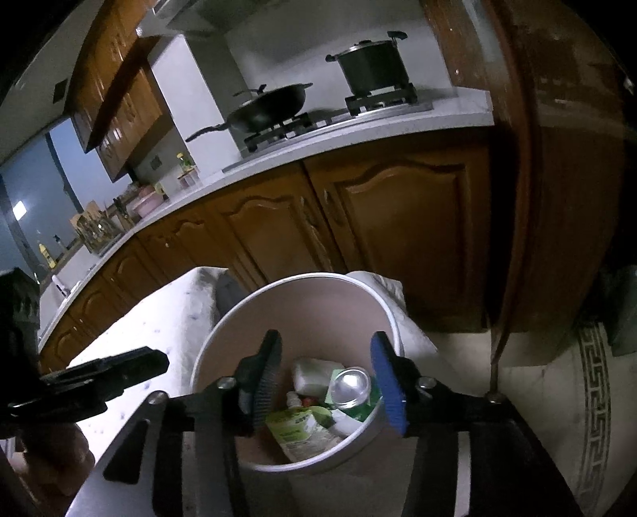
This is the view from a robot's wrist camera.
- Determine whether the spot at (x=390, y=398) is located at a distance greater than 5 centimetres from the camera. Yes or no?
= yes
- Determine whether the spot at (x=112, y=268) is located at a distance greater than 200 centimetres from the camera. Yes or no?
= no
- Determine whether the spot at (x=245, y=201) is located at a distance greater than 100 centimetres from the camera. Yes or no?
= no
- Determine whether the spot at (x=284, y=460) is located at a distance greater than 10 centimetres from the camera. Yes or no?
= yes
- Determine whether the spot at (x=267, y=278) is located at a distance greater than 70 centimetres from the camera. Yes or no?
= yes
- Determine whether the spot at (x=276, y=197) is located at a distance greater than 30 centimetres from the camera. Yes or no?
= yes
